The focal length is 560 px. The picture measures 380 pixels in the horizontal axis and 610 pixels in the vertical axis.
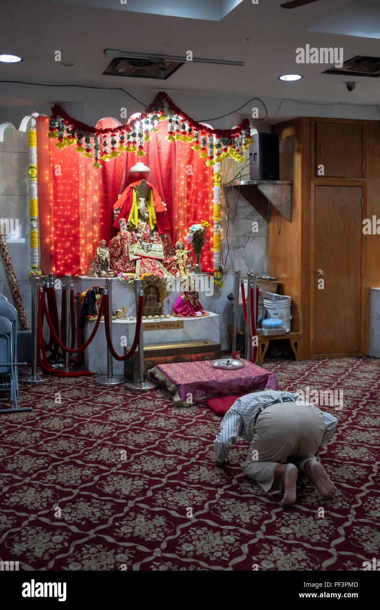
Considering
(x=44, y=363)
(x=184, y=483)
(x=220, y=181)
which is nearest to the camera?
(x=184, y=483)

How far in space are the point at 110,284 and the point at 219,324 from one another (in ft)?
6.33

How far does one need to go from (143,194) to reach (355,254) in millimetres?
3277

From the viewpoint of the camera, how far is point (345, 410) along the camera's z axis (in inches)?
230

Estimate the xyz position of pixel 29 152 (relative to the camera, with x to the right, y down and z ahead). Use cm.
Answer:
(-227, -215, 796)

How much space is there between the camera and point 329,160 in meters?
8.11

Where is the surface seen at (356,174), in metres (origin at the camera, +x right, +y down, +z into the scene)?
(2.45, -1.91, 8.27)

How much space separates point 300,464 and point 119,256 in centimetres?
502

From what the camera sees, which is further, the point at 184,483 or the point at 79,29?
the point at 79,29

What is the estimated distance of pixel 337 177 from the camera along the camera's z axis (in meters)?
8.17

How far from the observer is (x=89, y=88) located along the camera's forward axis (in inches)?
275

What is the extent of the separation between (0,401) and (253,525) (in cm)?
357

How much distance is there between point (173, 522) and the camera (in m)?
3.57

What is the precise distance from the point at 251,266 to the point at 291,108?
2415 millimetres

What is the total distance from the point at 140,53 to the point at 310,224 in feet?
11.6

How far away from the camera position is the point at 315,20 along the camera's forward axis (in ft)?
15.9

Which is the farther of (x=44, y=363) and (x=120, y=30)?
(x=44, y=363)

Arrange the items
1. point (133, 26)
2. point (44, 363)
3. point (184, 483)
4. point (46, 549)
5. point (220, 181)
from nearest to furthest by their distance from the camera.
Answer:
point (46, 549)
point (184, 483)
point (133, 26)
point (44, 363)
point (220, 181)

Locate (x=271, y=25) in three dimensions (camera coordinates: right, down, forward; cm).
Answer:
(72, -247, 499)

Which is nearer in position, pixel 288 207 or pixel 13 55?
pixel 13 55

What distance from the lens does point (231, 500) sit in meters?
3.88

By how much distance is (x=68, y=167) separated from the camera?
26.9 feet

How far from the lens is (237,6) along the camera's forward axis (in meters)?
4.55
